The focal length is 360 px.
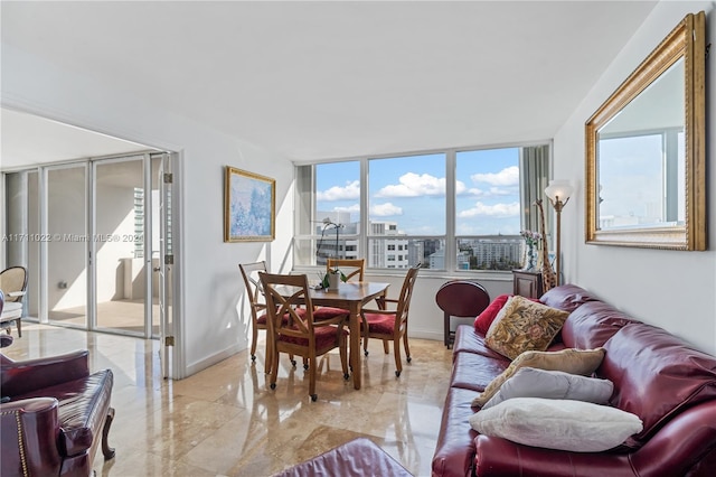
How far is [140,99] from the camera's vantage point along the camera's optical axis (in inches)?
107

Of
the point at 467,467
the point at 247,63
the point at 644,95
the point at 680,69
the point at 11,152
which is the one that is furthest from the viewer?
the point at 11,152

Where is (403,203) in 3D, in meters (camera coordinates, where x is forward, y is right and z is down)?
(4.63, 0.59, -0.46)

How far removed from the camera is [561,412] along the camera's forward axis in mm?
1087

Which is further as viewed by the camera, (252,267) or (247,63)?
(252,267)

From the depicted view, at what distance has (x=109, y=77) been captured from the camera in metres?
2.38

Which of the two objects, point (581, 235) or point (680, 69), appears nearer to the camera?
point (680, 69)

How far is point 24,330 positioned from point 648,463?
6304mm

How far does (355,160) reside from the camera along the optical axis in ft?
15.9

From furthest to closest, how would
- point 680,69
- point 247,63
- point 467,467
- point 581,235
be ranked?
point 581,235 > point 247,63 > point 680,69 > point 467,467

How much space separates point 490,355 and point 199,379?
2429 millimetres

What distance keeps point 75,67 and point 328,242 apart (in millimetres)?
3256

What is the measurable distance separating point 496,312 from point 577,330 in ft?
2.98

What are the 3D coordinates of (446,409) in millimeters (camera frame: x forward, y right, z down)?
(1633, 407, 780)

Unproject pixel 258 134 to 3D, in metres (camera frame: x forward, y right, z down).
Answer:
(3.77, -1.05, -1.09)

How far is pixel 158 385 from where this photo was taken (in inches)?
117

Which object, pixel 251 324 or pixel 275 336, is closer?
pixel 275 336

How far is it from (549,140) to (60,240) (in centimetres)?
636

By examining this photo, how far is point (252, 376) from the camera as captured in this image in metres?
3.15

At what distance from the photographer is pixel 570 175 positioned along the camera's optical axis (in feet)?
10.4

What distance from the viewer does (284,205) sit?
4871 mm

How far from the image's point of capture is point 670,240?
1.51 meters

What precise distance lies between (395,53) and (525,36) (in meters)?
0.71
